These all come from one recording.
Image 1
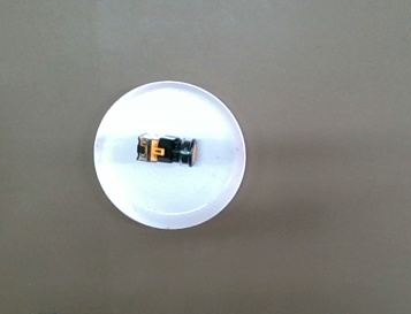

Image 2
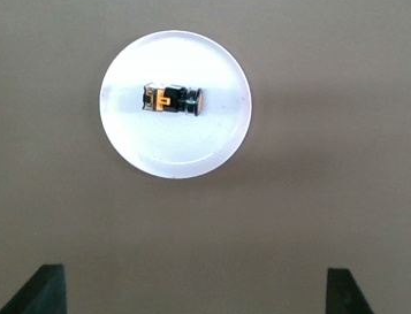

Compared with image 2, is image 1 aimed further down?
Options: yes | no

no

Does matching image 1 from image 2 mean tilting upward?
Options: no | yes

yes

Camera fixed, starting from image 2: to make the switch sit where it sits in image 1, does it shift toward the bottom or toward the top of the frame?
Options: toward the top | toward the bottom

toward the bottom

